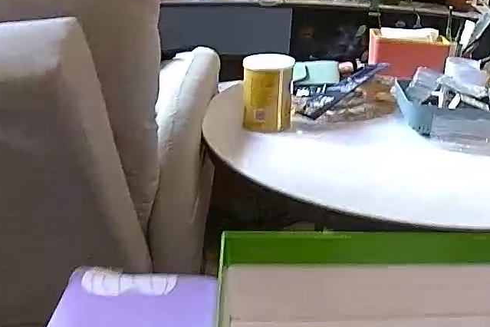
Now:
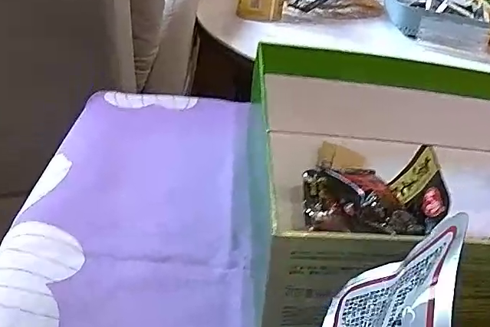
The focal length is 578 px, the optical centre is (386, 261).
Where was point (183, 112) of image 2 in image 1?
[161, 297]
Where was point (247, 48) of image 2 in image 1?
[252, 169]
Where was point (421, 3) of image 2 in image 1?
[433, 99]
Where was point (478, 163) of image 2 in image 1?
out of view
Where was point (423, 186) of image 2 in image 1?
out of view
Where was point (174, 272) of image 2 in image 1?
out of view
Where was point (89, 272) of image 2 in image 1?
out of view
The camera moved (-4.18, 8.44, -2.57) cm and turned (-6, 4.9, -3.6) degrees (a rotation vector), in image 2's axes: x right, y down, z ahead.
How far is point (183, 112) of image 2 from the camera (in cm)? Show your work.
In image 1: (161, 297)
Lens distortion: too large to triangulate
Depth by eye ≈ 39.4 cm
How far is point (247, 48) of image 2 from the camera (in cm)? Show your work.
In image 1: (252, 169)
Lens distortion: too large to triangulate
Depth by eye ≈ 78.0 cm
